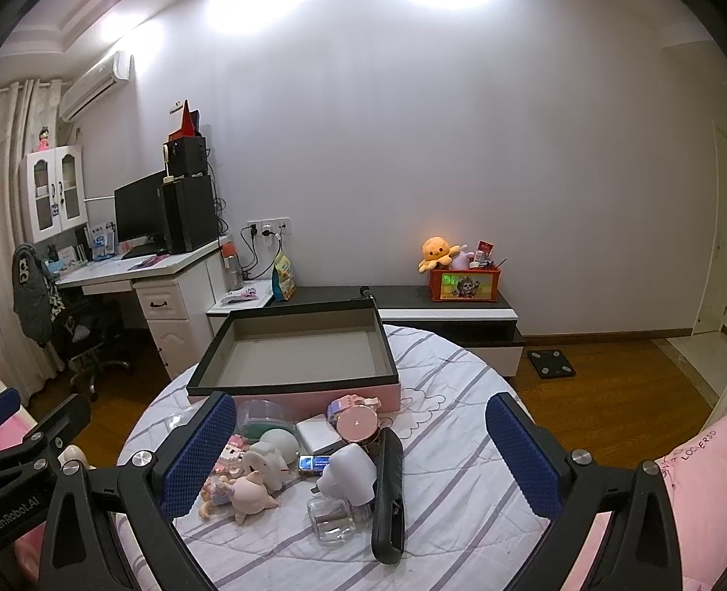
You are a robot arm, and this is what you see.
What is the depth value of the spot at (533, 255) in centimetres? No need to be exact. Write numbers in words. One hundred forty-five centimetres
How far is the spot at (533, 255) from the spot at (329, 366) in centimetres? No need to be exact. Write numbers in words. One hundred forty-five centimetres
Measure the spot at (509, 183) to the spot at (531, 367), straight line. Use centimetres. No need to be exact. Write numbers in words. One hundred centimetres
